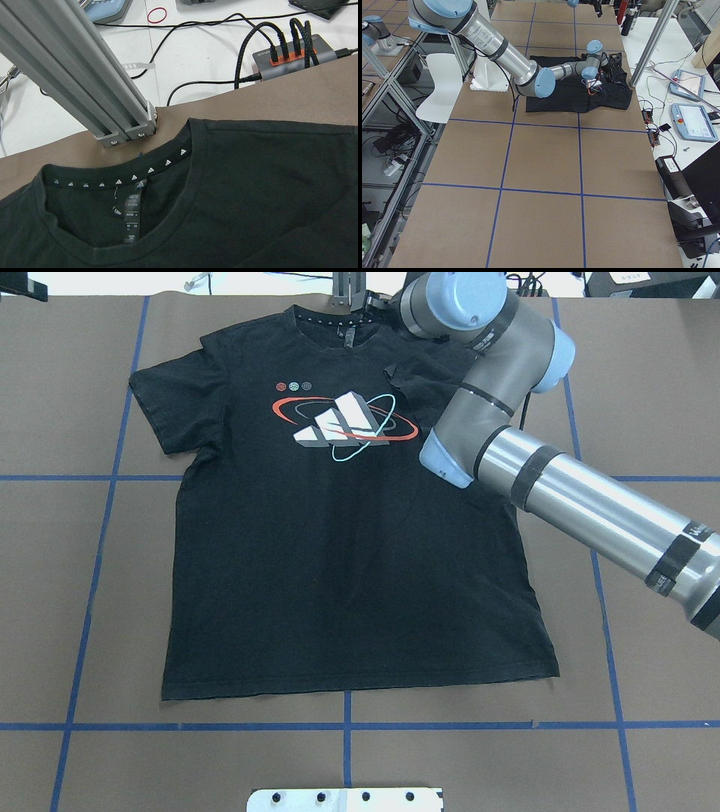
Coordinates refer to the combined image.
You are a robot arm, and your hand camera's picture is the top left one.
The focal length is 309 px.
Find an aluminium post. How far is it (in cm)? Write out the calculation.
Pixel: (70, 61)
Edge pixels: (19, 68), (78, 4)
Span in the image = sqrt((78 - 19)^2 + (68 - 4)^2) = 87 px
Actual span ≈ 6.5 cm
Depth = focal length * actual span / span in the image = 309 * 6.5 / 87 = 23.1 cm
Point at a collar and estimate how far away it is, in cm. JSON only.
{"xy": [136, 174], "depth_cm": 31.8}
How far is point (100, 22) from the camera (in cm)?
64.1
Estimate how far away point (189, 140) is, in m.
0.316
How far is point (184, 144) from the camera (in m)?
0.316
